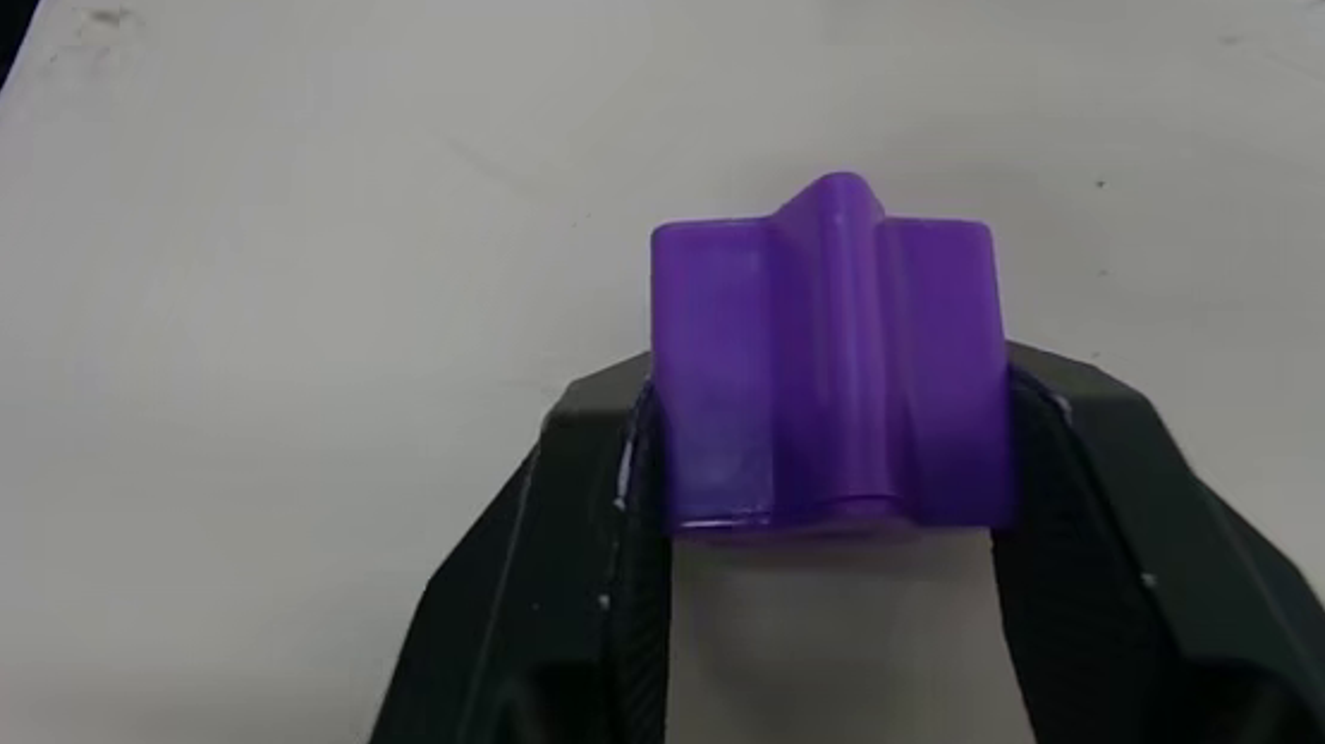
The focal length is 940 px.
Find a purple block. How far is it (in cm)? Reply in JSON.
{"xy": [831, 350], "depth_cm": 7.5}
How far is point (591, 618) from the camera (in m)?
0.061
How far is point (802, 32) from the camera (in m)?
0.119
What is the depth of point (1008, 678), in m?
0.088
